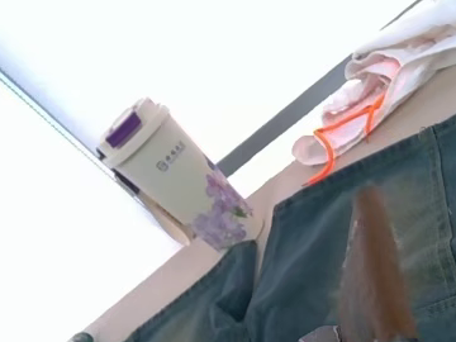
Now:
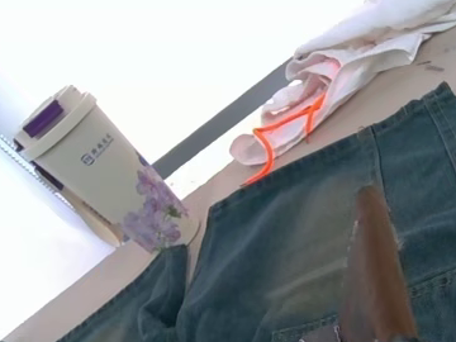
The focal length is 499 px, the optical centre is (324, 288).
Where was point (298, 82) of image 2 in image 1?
[357, 82]
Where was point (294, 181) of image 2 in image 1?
[355, 182]
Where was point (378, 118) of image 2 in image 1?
[439, 118]
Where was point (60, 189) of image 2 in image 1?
[136, 193]
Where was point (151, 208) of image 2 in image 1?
[219, 209]
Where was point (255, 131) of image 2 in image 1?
[315, 131]
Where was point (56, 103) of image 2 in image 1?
[134, 114]
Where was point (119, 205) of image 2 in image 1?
[190, 208]
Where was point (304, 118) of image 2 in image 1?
[364, 118]
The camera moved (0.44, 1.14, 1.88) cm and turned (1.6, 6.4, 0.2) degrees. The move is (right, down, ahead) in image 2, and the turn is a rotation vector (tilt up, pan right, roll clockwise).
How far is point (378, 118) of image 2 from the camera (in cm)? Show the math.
Match in image 1: (439, 118)
Lens distortion: small
Corrected for the turn = (439, 118) rotated by (-1.6, -6.4, -0.2) degrees = (380, 136)
Disparity in y = 136 − 118 = 18 px
Pixels from centre = 136 − 288 = -152 px
Depth = (focal length × move down − pixels from centre × move ahead) ÷ disparity = (499 × 1.14 − (-152) × 1.88) ÷ 18 = (568.86 − (-285.76)) ÷ 18 = 854.62 ÷ 18 = 47.5 cm
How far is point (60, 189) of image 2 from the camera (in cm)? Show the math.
Match in image 1: (136, 193)
Lens distortion: small
Corrected for the turn = (136, 193) rotated by (-1.6, -6.4, -0.2) degrees = (70, 204)
Disparity in y = 204 − 189 = 15 px
Pixels from centre = 204 − 288 = -84 px
Depth = (focal length × move down − pixels from centre × move ahead) ÷ disparity = (499 × 1.14 − (-84) × 1.88) ÷ 15 = (568.86 − (-157.92)) ÷ 15 = 726.78 ÷ 15 = 48.5 cm
